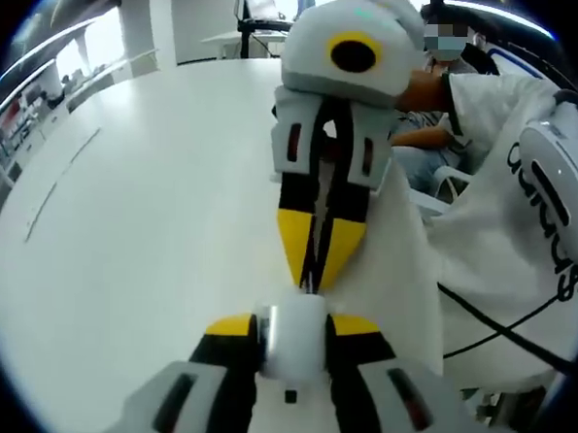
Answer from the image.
The real-world distance between the surface at (345, 225) and the surface at (303, 323) is approximately 6.6 cm.
From the lens, the surface at (308, 394) is about 9.3 cm away.
The surface at (354, 131) has a depth from the camera of 11.5 cm.
